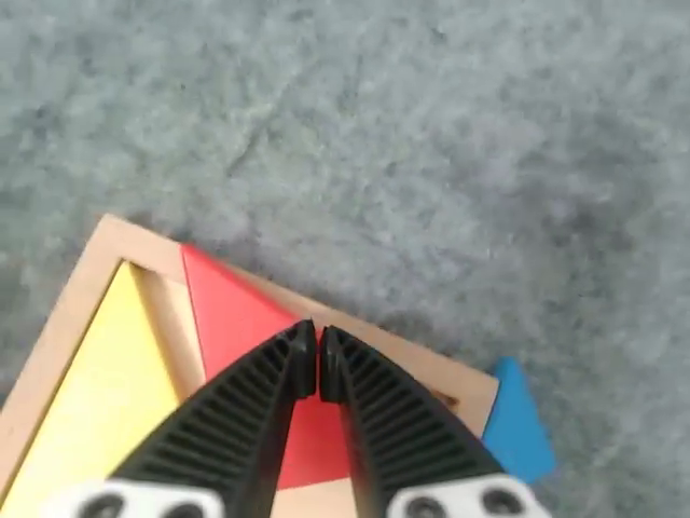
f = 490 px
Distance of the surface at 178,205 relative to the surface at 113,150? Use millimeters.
26 millimetres.
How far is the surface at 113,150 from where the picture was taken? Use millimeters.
149 millimetres.
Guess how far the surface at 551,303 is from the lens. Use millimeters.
155 millimetres.
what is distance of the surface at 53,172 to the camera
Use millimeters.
147 millimetres.
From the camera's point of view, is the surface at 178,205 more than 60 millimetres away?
Yes.
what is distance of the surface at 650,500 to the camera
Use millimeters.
152 millimetres.
